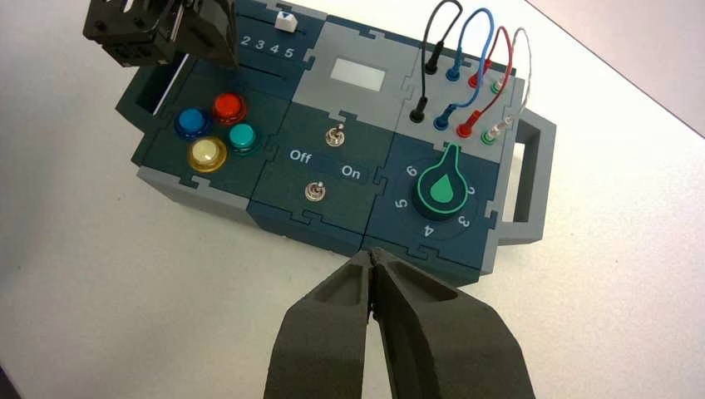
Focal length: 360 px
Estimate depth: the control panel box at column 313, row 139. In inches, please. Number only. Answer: 12.4
